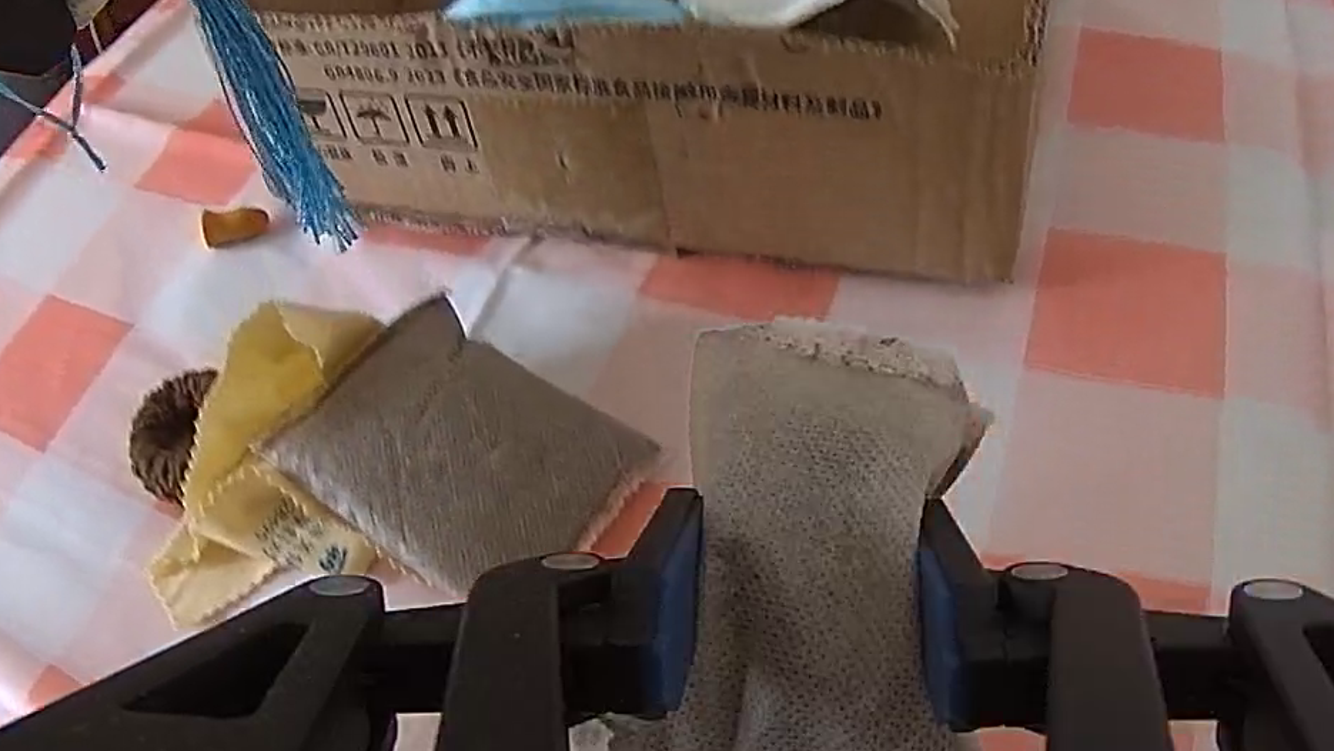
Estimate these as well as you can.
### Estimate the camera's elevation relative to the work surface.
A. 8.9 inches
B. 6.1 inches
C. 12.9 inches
A. 8.9 inches

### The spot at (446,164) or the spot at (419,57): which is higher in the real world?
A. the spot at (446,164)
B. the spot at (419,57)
B. the spot at (419,57)

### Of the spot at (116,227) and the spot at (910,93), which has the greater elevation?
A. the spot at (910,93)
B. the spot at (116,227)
A. the spot at (910,93)

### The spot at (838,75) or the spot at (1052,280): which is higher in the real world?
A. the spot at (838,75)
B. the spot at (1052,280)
A. the spot at (838,75)

